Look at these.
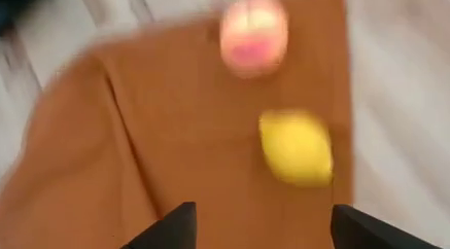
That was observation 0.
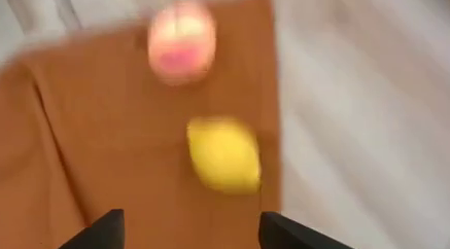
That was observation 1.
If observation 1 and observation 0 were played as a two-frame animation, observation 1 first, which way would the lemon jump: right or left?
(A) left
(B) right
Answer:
(B)
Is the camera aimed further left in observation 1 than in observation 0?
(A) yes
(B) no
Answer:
(B)
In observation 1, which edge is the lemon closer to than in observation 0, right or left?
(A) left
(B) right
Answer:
(A)
